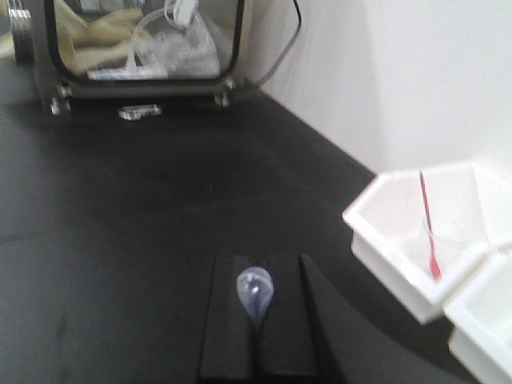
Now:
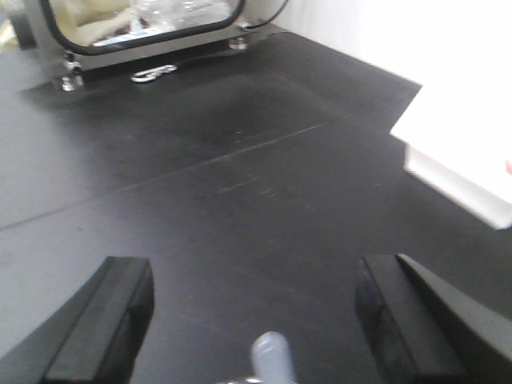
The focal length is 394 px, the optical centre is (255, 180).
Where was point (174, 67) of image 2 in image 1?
[160, 111]
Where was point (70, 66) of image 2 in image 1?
[62, 94]
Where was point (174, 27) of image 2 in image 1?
[166, 74]
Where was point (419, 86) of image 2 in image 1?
[373, 175]
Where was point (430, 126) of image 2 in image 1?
[374, 217]
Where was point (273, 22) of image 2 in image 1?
[257, 85]
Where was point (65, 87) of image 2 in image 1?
[53, 110]
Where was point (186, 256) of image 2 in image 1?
[146, 300]
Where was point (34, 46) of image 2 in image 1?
[32, 64]
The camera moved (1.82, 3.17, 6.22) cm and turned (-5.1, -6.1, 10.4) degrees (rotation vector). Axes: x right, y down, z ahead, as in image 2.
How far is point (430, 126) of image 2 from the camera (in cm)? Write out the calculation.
Same point in image 1: (374, 217)
Lens distortion: small
With the camera's turn undone = (374, 217) rotated by (5.1, 6.1, -10.4) degrees = (423, 156)
Shift in y = 156 − 126 = 30 px
Pixels from centre = 156 − 180 = -24 px
Depth = (focal length × move down − pixels from centre × move ahead) ÷ shift = (394 × 3.17 − (-24) × 6.22) ÷ 30 = (1248.98 − (-149.28)) ÷ 30 = 1398.26 ÷ 30 = 46.6 cm
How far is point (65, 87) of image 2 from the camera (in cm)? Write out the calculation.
Same point in image 1: (53, 110)
Lens distortion: small
With the camera's turn undone = (53, 110) rotated by (5.1, 6.1, -10.4) degrees = (89, 111)
Shift in x = 89 − 65 = 24 px
Pixels from centre = 89 − 255 = -166 px
Depth = (focal length × move right − pixels from centre × move ahead) ÷ shift = (394 × 1.82 − (-166) × 6.22) ÷ 24 = (717.08 − (-1032.52)) ÷ 24 = 1749.6 ÷ 24 = 72.9 cm
